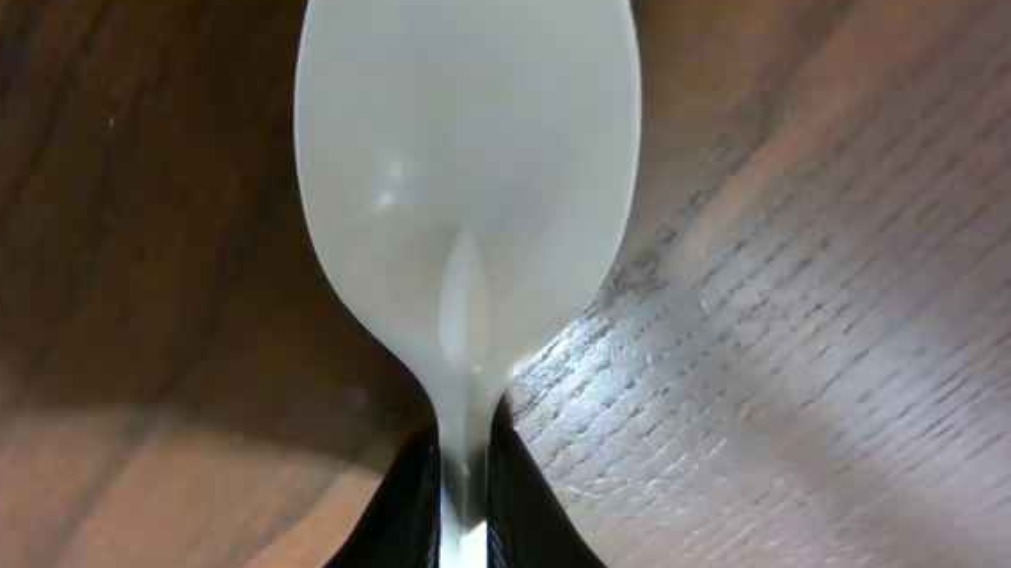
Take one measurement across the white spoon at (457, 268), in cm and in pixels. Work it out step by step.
Physical span ≈ 3.9 cm
Opposite edges: (324, 268), (608, 268)
Apparent span = 608 − 324 = 284 px
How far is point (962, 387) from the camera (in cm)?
9.8
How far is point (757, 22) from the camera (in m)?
0.069
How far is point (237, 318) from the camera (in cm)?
8.3
